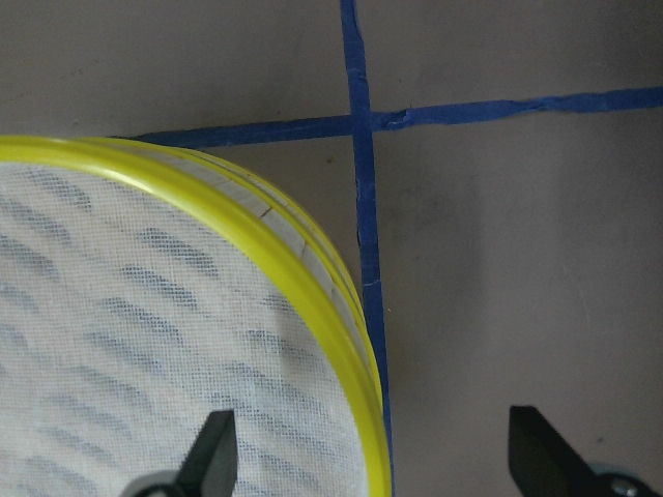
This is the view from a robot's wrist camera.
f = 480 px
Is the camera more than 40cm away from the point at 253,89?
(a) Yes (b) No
b
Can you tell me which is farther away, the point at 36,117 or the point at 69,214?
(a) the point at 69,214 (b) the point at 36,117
b
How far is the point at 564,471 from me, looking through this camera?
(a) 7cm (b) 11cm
b
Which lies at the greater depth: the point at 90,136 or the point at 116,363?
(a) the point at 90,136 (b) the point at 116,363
a
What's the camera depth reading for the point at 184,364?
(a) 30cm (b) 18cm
b
